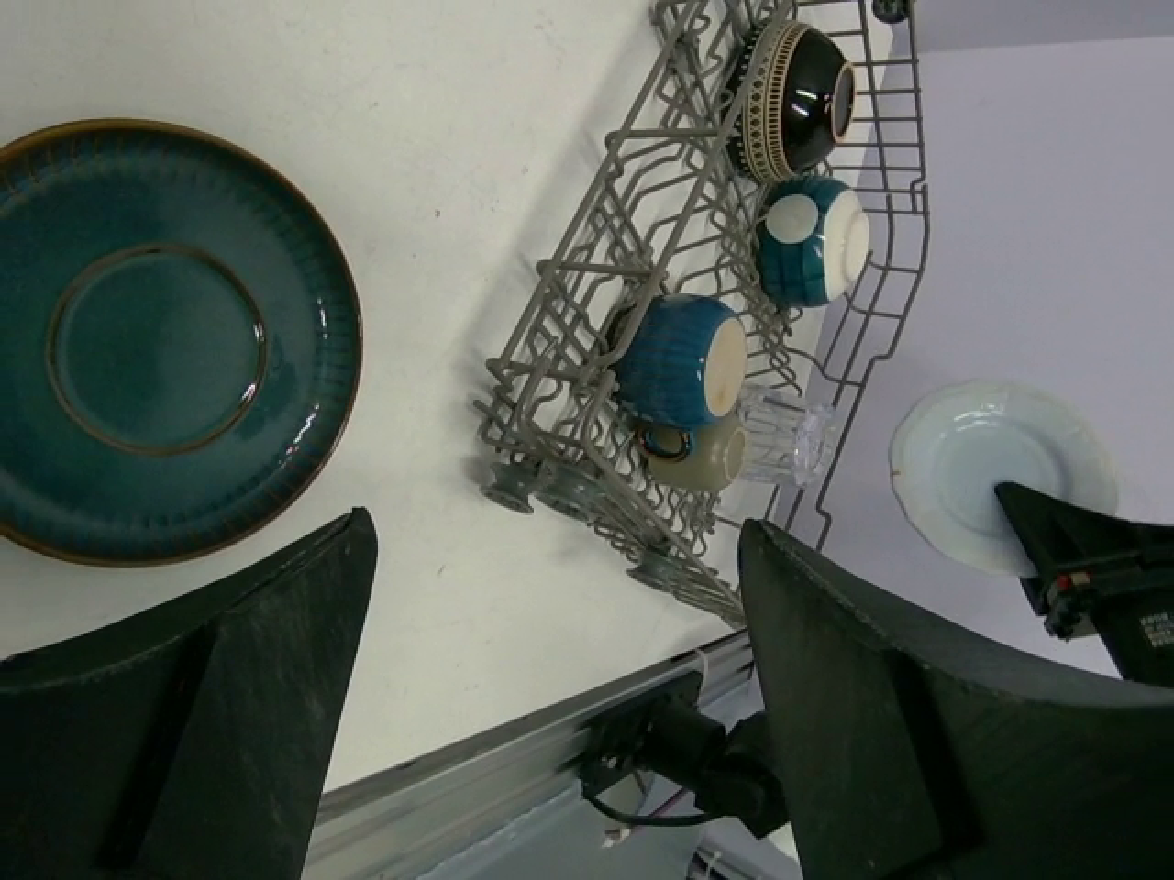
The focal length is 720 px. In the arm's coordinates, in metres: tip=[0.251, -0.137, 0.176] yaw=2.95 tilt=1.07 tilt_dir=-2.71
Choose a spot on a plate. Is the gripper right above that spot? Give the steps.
Plate: at (180, 338)
Spot straight below the gripper: (160, 401)
Gap right in the picture ≈ 0.010 m
Gap up in the picture ≈ 0.020 m
Picture right, in the arm's axes = (cos(yaw), sin(yaw)) = (cos(2.95), sin(2.95)) = (-0.982, 0.190)
Picture up, in the arm's axes = (-sin(yaw), cos(yaw)) = (-0.190, -0.982)
Move = gap right × picture right + gap up × picture up = 0.010 × (-0.982, 0.190) + 0.020 × (-0.190, -0.982) = (-0.014, -0.018) m
New position = tip + move = (0.251, -0.137) + (-0.014, -0.018) = (0.237, -0.155) m
Length of the move = √((-0.014)² + (-0.018)²) = 0.023 m
Lined up (within 0.02 m)? 0.023 ≥ 0.02, so no
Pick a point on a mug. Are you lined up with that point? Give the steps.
Mug: at (683, 365)
Spot straight below the gripper: (160, 401)
Gap right in the picture ≈ 0.261 m
Gap up in the picture ≈ -0.030 m (measured in the arm's xy plane; from this camera angle, the point appears above the landing spot)
Picture right, in the arm's axes = (cos(yaw), sin(yaw)) = (cos(2.95), sin(2.95)) = (-0.982, 0.190)
Picture up, in the arm's axes = (-sin(yaw), cos(yaw)) = (-0.190, -0.982)
Move = gap right × picture right + gap up × picture up = 0.261 × (-0.982, 0.190) + (-0.030) × (-0.190, -0.982) = (-0.251, 0.079) m
New position = tip + move = (0.251, -0.137) + (-0.251, 0.079) = (0.000, -0.058) m
Length of the move = √((-0.251)² + 0.079²) = 0.263 m
Lined up (within 0.02 m)? 0.263 ≥ 0.02, so no
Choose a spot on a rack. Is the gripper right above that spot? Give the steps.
Rack: at (663, 182)
Spot straight below the gripper: (160, 401)
Gap right in the picture ≈ 0.330 m
Gap up in the picture ≈ 0.071 m
Picture right, in the arm's axes = (cos(yaw), sin(yaw)) = (cos(2.95), sin(2.95)) = (-0.982, 0.190)
Picture up, in the arm's axes = (-sin(yaw), cos(yaw)) = (-0.190, -0.982)
Move = gap right × picture right + gap up × picture up = 0.330 × (-0.982, 0.190) + 0.071 × (-0.190, -0.982) = (-0.338, -0.007) m
New position = tip + move = (0.251, -0.137) + (-0.338, -0.007) = (-0.087, -0.144) m
Length of the move = √((-0.338)² + (-0.007)²) = 0.338 m
Lined up (within 0.02 m)? 0.338 ≥ 0.02, so no
